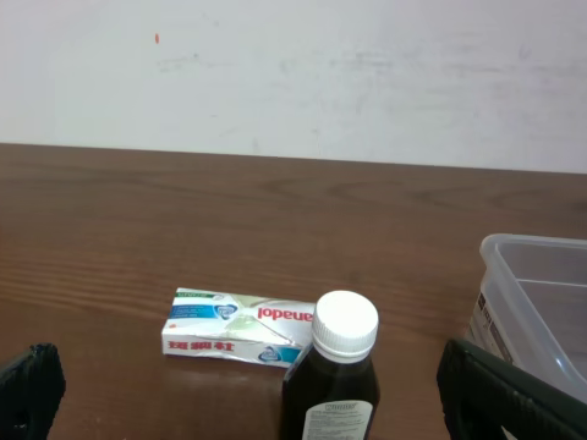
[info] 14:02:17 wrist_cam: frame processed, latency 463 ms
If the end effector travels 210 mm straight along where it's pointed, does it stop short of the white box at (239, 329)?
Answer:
No.
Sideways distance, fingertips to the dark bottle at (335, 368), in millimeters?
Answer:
Right 45 mm.
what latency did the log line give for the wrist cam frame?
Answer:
463 ms
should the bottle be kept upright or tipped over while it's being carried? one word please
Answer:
upright
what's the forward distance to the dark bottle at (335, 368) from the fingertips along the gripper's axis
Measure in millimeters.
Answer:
67 mm.
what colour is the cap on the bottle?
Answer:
the bottle's cap is white.
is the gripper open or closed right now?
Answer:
the gripper is open, with its two fingers spread wide apart.
